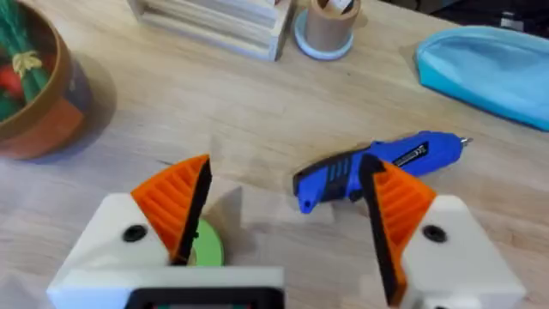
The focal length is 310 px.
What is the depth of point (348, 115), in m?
0.391
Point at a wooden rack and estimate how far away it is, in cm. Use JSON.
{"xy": [215, 21], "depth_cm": 38.3}
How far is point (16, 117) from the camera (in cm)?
24.4
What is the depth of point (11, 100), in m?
0.282
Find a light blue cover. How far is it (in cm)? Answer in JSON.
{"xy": [489, 63], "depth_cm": 37.2}
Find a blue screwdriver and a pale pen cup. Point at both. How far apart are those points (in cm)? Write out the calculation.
Blue screwdriver: at (437, 151), depth ≈ 33.8 cm
Pale pen cup: at (326, 30), depth ≈ 36.8 cm
Gap across the image ≈ 18.3 cm
Depth gap = 36.8 - 33.8 = 3.0 cm
Distance = √(gap across the image² + depth gap²) = √(18.3² + 3.0²) = 18.5 cm
